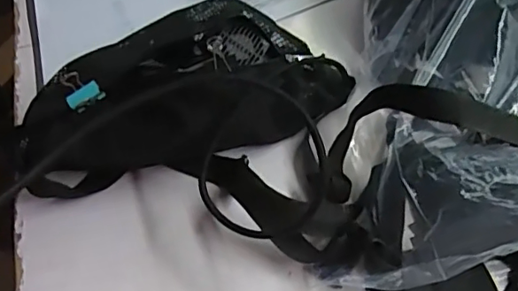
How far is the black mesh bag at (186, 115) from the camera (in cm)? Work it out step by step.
Endpoints: (20, 171), (343, 66)
True span ≈ 29.2 cm
Span in pixels = √((343 − 20)² + (171 − 66)²) = 340 px
Focal length ≈ 540 px
Distance from the camera = focal length × true span ÷ span in pixels = 540 × 29.2 ÷ 340 = 46.4 cm
